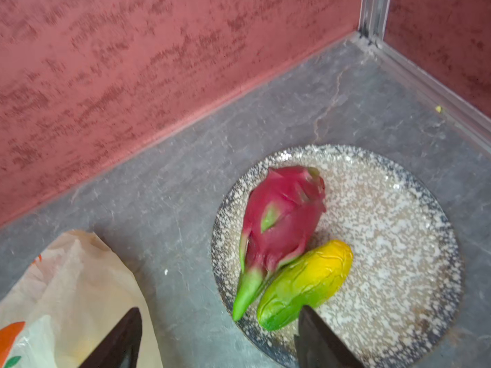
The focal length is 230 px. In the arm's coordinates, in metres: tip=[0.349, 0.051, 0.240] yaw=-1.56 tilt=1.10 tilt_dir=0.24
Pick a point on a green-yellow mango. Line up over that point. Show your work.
Green-yellow mango: pixel (303, 286)
Where the gripper would land: (296, 344)
Gap right in the image ≈ 0.024 m
Gap up in the image ≈ 0.047 m
Image right, in the arm's axes = (cos(yaw), sin(yaw)) = (cos(-1.56), sin(-1.56)) = (0.011, -1.000)
Image up, in the arm's axes = (-sin(yaw), cos(yaw)) = (1.000, 0.011)
Move = gap right × image right + gap up × image up = 0.024 × (0.011, -1.000) + 0.047 × (1.000, 0.011) = (0.047, -0.023) m
Target = tip + move = (0.349, 0.051) + (0.047, -0.023) = (0.396, 0.028) m
Length of the move = √(0.047² + (-0.023)²) = 0.052 m
Lined up to begin with (within 0.02 m)? 0.052 ≥ 0.02, so no
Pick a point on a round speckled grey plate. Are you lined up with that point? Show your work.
Round speckled grey plate: pixel (388, 239)
Where the gripper would land: (296, 344)
Gap right in the image ≈ 0.123 m
Gap up in the image ≈ 0.096 m
Image right, in the arm's axes = (cos(yaw), sin(yaw)) = (cos(-1.56), sin(-1.56)) = (0.011, -1.000)
Image up, in the arm's axes = (-sin(yaw), cos(yaw)) = (1.000, 0.011)
Move = gap right × image right + gap up × image up = 0.123 × (0.011, -1.000) + 0.096 × (1.000, 0.011) = (0.097, -0.122) m
Target = tip + move = (0.349, 0.051) + (0.097, -0.122) = (0.446, -0.071) m
Length of the move = √(0.097² + (-0.122)²) = 0.156 m
Lined up (within 0.02 m)? 0.156 ≥ 0.02, so no
